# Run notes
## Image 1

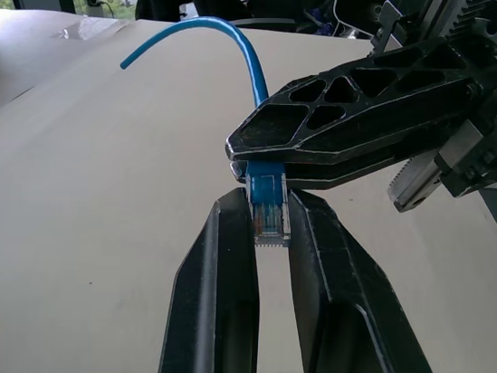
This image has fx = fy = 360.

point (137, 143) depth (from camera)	0.272 metres.
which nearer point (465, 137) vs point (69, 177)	Point (465, 137).
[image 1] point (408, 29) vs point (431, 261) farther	Point (431, 261).
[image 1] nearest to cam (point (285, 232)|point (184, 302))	Point (184, 302).
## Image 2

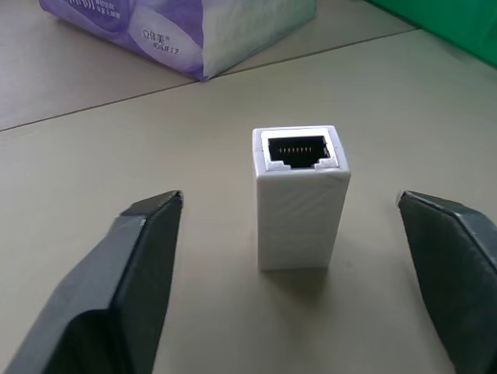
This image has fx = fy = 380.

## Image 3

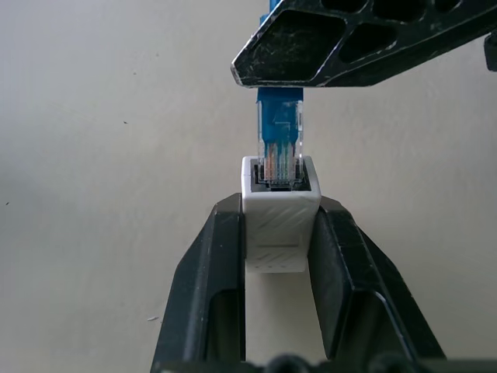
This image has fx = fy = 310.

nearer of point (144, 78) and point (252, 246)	Point (252, 246).
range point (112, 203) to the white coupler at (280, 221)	0.071 metres.
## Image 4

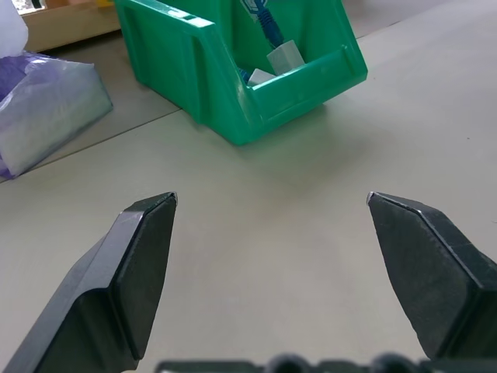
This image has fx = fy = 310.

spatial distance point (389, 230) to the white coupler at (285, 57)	0.184 metres.
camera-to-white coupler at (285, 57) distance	0.235 metres.
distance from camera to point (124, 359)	0.069 metres.
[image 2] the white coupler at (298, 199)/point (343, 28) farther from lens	Point (343, 28).
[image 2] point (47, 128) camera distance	0.152 metres.
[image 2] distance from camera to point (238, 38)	0.171 metres.
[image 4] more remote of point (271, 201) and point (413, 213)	Point (271, 201).
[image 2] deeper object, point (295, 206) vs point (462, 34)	Point (462, 34).
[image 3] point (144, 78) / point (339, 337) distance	0.137 metres.
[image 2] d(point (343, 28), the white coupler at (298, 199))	0.155 metres.
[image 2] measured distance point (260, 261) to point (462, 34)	0.159 metres.
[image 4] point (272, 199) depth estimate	0.180 metres.
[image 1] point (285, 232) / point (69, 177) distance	0.203 metres.
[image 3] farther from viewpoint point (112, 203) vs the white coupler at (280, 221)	Point (112, 203).
